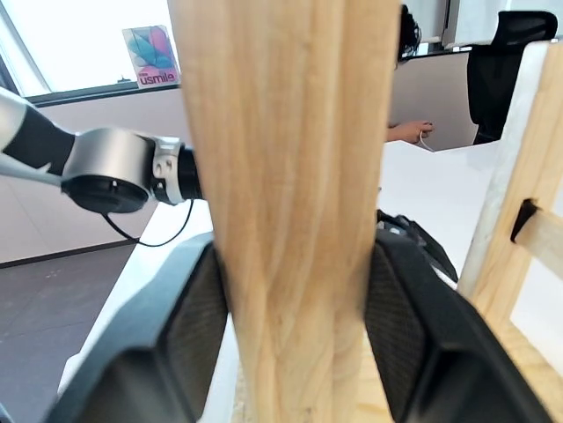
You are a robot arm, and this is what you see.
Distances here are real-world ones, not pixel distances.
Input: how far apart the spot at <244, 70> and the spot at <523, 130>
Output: 14.5 centimeters
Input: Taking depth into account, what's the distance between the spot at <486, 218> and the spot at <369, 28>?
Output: 15.1 centimeters
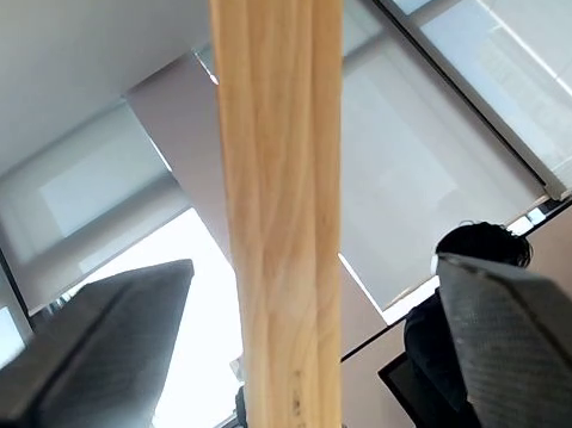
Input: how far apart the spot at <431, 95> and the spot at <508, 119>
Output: 45.8 centimeters
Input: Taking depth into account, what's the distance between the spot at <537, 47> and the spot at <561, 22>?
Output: 22.3 centimeters
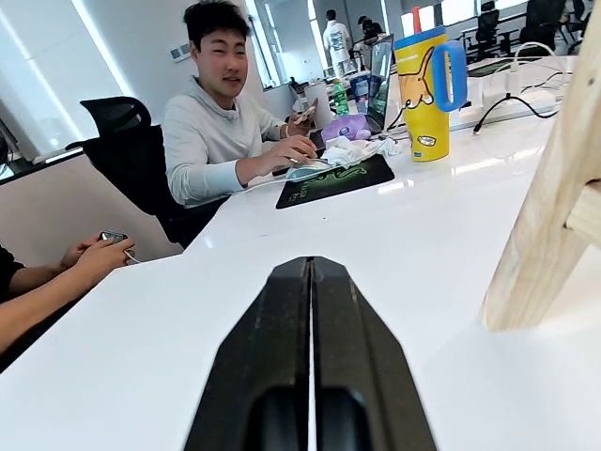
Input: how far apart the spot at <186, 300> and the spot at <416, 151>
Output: 49.3 centimeters
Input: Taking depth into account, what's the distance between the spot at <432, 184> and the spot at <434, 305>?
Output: 27.9 centimeters
